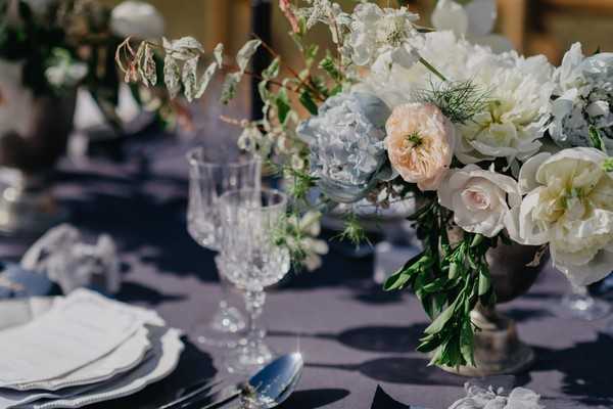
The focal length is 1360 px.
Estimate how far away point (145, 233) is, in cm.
157.0
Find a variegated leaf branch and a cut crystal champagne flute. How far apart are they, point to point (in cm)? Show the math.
Variegated leaf branch: pixel (187, 67), depth ≈ 111.4 cm
Cut crystal champagne flute: pixel (209, 225), depth ≈ 134.3 cm
Offset in the image plane ≈ 13.2 cm
Depth offset = 134.3 − 111.4 = 22.9 cm
Straight-line distance = √(offset in the image plane² + depth offset²) = √(13.2² + 22.9²) = 26.4 cm
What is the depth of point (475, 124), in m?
1.100
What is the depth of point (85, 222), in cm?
160.5
